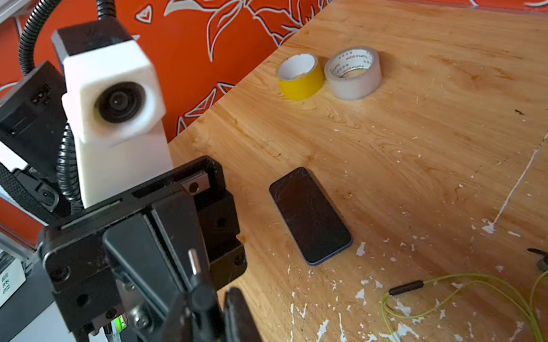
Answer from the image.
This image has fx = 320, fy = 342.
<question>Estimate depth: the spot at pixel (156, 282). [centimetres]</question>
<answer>13.4 cm.</answer>
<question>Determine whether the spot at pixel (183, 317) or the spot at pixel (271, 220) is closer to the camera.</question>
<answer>That's the spot at pixel (183, 317).</answer>
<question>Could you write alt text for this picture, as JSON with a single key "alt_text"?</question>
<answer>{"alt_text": "A black and white robot gripper over a worn wooden table holding a phone, two rolls of tape and a yellow-green cable."}</answer>
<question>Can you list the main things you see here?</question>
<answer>I see a wooden table with two rolls of tape, a dark phone and a thin yellow-green cable, plus black and white robot parts and an orange-red wall.</answer>
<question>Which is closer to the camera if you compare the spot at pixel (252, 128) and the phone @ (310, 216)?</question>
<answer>The phone @ (310, 216) is closest.</answer>
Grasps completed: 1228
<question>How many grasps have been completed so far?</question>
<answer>So far, 1228 grasps have been completed.</answer>
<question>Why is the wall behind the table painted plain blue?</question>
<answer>The wall isn't plain blue; it's orange-red with white line drawings on it.</answer>
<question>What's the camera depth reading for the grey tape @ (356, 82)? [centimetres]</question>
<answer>Roughly 60.7 cm.</answer>
